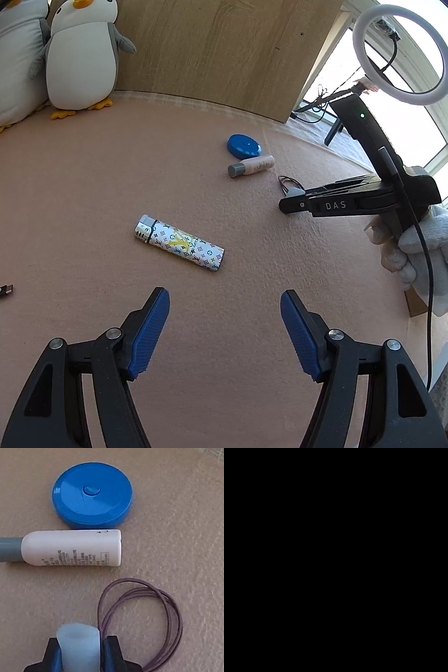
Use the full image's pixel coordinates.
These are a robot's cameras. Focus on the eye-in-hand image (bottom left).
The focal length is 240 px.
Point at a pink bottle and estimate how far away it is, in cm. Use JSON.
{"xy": [69, 548], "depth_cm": 12.3}
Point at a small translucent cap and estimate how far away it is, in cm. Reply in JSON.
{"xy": [80, 652], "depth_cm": 11.0}
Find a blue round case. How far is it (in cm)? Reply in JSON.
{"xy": [93, 500], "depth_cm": 13.7}
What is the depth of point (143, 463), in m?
0.157
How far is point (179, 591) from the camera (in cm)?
13.0
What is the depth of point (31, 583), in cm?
14.0
